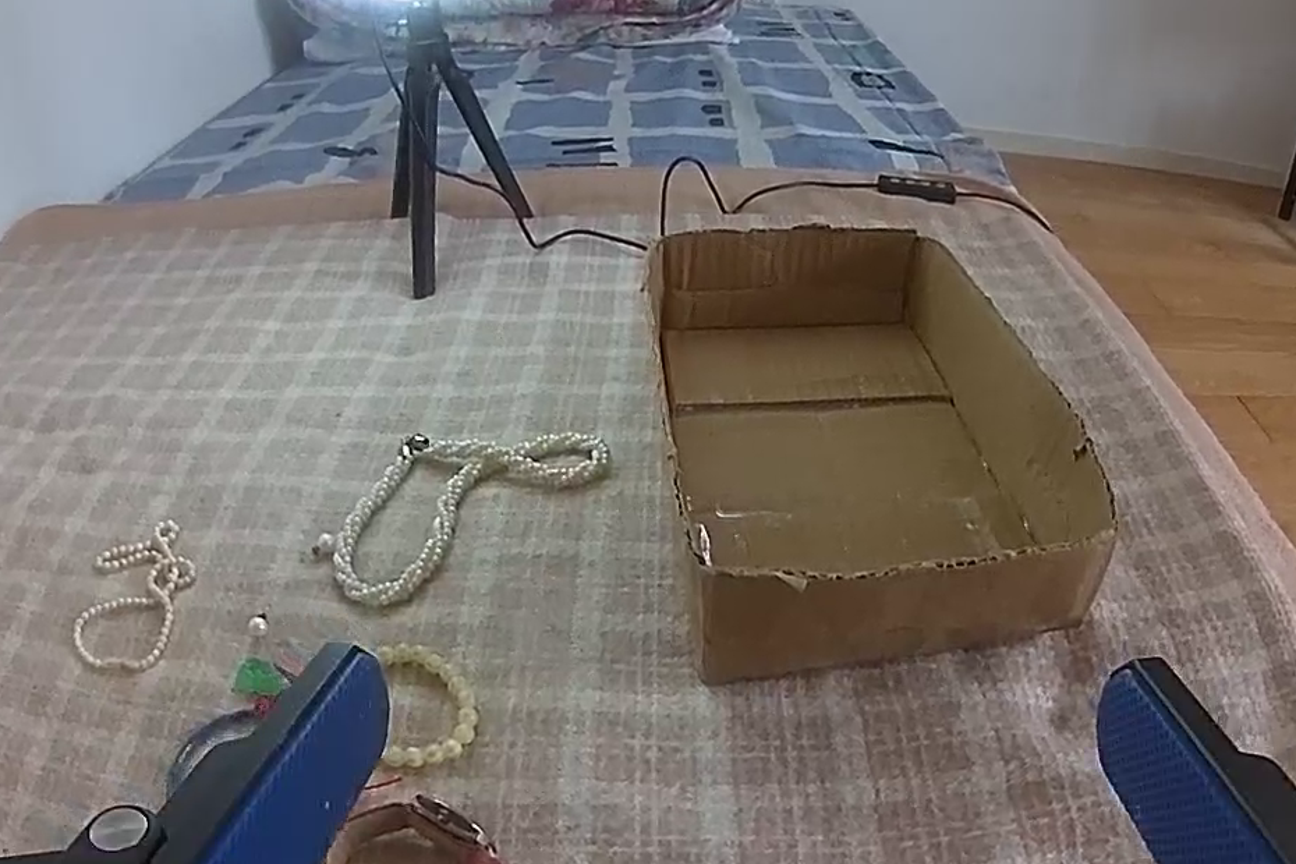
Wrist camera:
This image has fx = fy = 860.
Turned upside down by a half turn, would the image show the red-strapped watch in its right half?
yes
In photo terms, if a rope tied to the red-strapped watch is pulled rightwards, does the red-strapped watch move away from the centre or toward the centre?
toward the centre
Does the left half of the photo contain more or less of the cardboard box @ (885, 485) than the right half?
less
